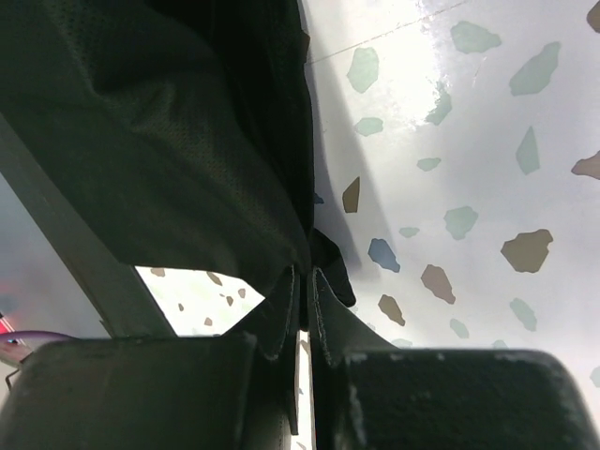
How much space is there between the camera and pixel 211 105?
0.113m

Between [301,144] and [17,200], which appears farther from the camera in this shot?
[17,200]

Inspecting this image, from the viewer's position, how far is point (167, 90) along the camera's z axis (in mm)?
104

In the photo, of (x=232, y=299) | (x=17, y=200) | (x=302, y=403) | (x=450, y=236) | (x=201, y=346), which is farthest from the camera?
(x=17, y=200)

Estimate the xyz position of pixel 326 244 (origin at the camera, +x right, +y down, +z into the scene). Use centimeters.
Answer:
(0.9, 0.6, 17.5)

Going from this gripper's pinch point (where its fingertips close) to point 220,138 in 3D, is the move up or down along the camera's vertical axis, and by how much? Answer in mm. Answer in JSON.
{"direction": "up", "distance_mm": 47}

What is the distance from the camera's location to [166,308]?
30.8 cm

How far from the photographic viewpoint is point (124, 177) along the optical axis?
200 mm

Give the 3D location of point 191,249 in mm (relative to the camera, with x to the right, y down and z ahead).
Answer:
(-67, 11, 213)

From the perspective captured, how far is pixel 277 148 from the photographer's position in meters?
0.151

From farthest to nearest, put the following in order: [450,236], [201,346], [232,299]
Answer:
[232,299] > [450,236] > [201,346]

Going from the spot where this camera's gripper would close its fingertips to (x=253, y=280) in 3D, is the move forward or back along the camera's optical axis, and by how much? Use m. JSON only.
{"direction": "forward", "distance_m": 0.056}

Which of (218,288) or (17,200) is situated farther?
(17,200)

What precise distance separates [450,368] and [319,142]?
0.428 feet

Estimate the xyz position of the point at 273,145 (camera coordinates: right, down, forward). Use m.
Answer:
(-0.014, -0.035, 0.151)

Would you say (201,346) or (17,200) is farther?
(17,200)

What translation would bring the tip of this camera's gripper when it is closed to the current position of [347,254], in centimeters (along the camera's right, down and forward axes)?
(2.0, -0.7, 2.8)

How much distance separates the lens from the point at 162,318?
0.317 m

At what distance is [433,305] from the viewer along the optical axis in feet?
0.547

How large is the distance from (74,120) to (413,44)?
0.171 m

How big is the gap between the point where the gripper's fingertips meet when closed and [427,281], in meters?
0.056

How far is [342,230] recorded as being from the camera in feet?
0.560

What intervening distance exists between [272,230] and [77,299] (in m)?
0.362

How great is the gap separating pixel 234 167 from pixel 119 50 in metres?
0.044

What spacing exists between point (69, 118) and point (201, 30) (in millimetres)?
102

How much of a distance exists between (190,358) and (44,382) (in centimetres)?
1.2

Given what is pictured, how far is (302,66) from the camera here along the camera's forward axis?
0.136 metres
